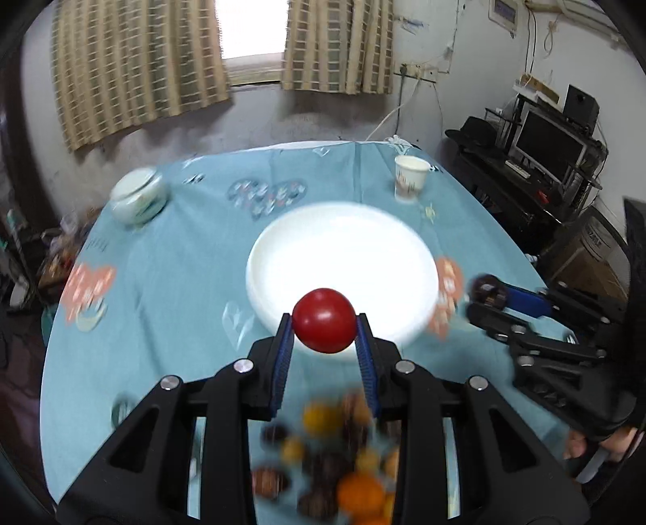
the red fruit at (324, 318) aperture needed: 2.9 cm
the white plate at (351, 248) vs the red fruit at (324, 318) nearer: the red fruit
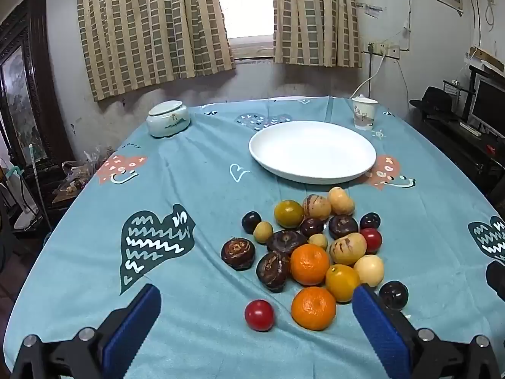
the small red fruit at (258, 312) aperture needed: 2.8 cm
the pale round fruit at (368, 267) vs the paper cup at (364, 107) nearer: the pale round fruit
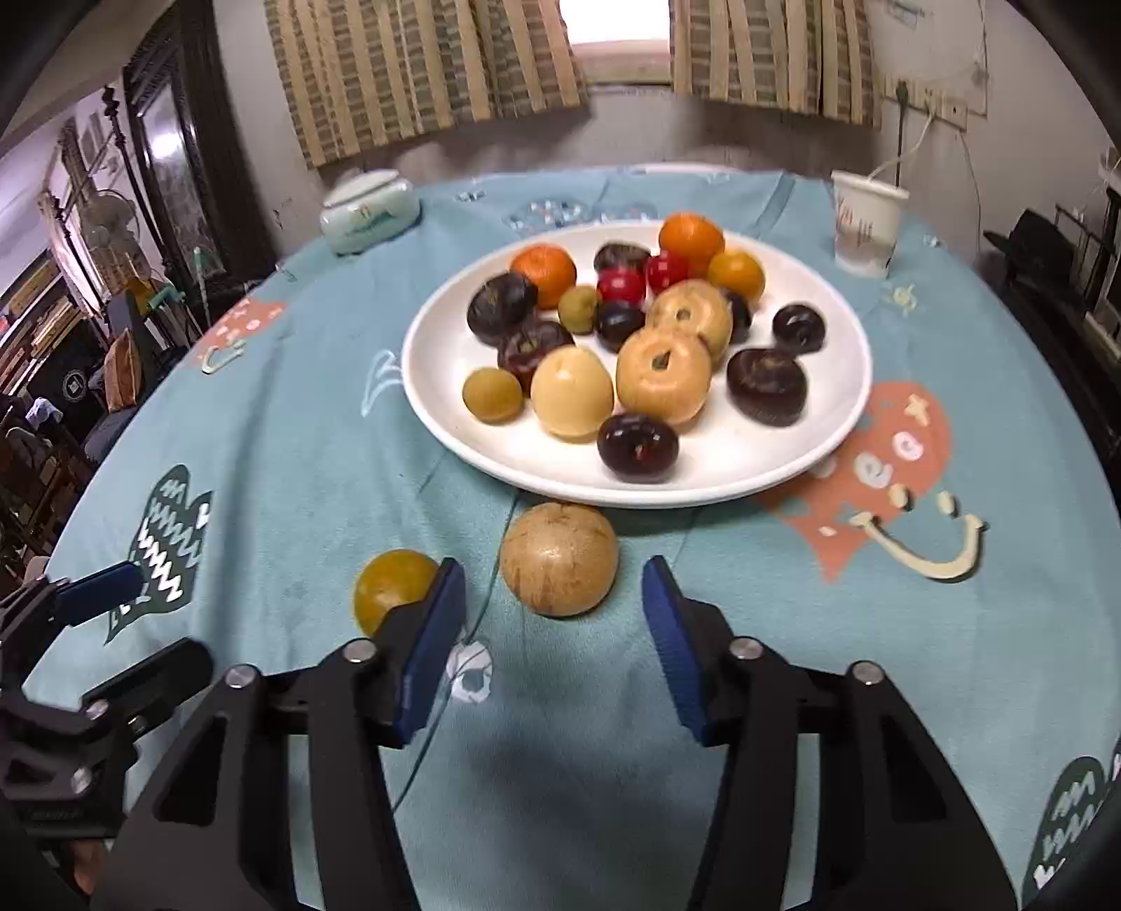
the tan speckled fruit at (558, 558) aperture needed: 4.0 cm
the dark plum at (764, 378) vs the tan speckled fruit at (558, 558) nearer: the tan speckled fruit
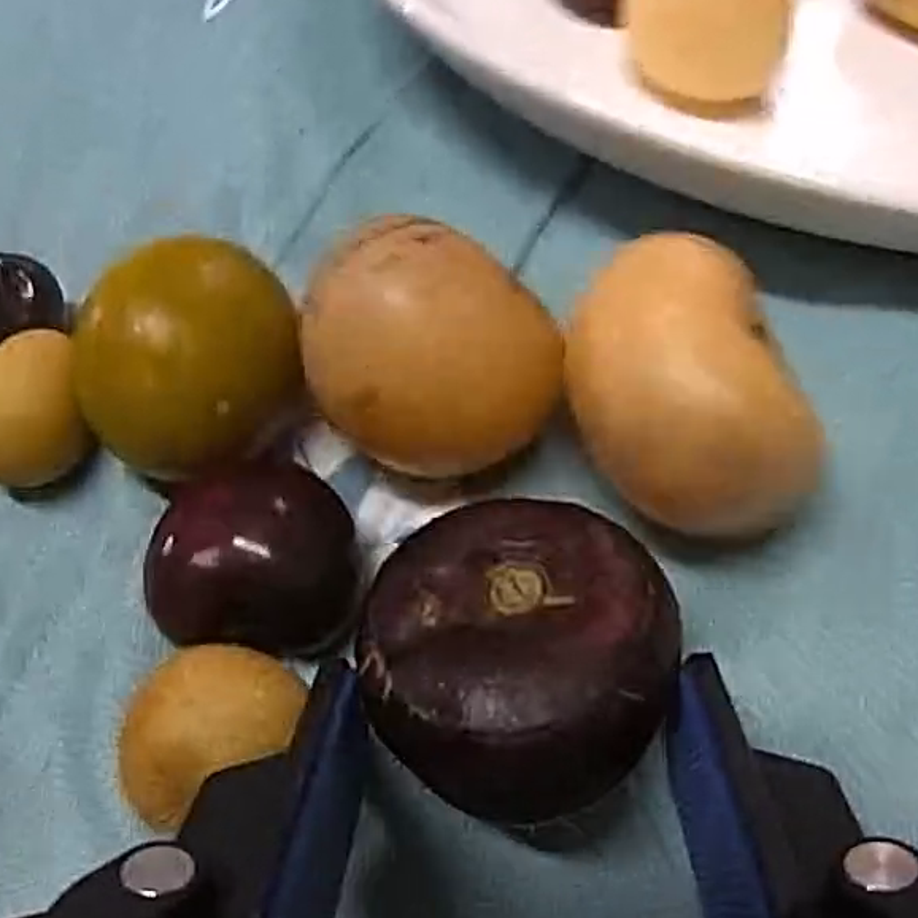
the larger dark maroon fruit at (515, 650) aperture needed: 3.9 cm
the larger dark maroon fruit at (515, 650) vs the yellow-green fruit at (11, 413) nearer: the larger dark maroon fruit
